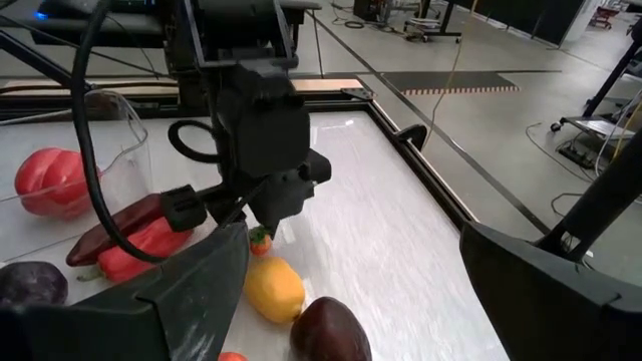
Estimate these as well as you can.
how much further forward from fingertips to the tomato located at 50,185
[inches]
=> I'd say 9.8 inches.
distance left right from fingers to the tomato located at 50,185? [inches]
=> That's 12.9 inches left.
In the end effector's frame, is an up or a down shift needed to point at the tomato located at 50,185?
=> Move down.
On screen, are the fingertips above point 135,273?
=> Yes.
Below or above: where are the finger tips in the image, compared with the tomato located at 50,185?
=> The finger tips appear below the tomato located at 50,185 in the image.
